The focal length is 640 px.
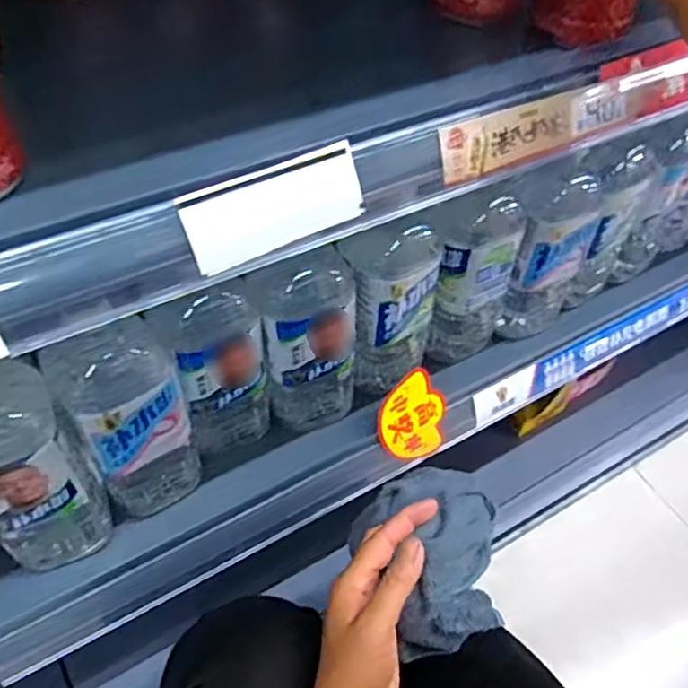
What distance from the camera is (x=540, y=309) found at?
71.8 centimetres

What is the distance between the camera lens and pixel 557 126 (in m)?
0.411

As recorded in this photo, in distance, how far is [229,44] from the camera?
0.528 meters

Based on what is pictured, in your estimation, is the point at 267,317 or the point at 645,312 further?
the point at 645,312

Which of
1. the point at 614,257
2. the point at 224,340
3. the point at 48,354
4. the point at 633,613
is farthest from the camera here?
the point at 633,613

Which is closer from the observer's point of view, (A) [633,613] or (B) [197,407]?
(B) [197,407]

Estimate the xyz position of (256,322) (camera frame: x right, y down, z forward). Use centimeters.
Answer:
(-6.8, -1.5, 51.0)

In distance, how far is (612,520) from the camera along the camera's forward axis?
3.691 ft

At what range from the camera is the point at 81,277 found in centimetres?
31.3

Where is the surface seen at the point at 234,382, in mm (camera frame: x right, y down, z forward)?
(-89, 33, 529)

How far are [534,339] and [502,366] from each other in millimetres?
61

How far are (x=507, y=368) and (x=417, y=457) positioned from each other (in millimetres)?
148

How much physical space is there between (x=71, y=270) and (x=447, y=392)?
1.364 ft

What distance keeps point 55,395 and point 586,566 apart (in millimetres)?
1011

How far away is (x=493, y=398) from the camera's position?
0.678 metres

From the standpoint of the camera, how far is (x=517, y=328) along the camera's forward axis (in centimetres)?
71.9

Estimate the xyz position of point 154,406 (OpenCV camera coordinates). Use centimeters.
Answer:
(-13.7, 4.7, 46.7)

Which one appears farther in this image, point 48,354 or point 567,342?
point 567,342

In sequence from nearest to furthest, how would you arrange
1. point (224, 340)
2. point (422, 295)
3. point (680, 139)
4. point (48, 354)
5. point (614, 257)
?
point (48, 354) < point (224, 340) < point (422, 295) < point (680, 139) < point (614, 257)

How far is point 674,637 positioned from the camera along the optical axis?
1.008 metres

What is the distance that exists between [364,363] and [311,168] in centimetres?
30.7

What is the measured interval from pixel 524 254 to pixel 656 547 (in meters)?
0.741

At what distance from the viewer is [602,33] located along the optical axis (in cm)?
42.5
